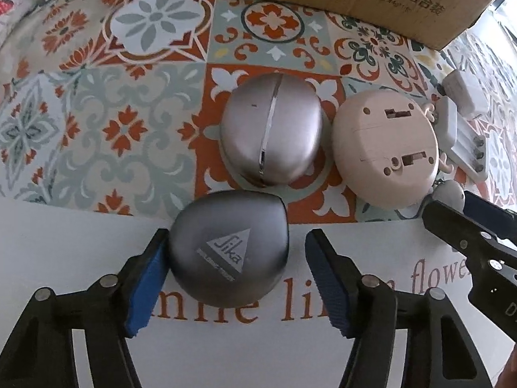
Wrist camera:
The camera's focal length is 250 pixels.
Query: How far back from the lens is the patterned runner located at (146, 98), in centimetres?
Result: 14.1 centimetres from the camera.
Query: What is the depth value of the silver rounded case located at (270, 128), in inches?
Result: It's 4.4 inches away.
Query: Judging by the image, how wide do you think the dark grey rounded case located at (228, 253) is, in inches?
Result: Roughly 2.0 inches.
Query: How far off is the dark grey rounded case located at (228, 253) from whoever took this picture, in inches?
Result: Roughly 3.8 inches from the viewpoint.
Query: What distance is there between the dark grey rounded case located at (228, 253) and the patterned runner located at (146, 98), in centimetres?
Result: I get 10.4 centimetres.
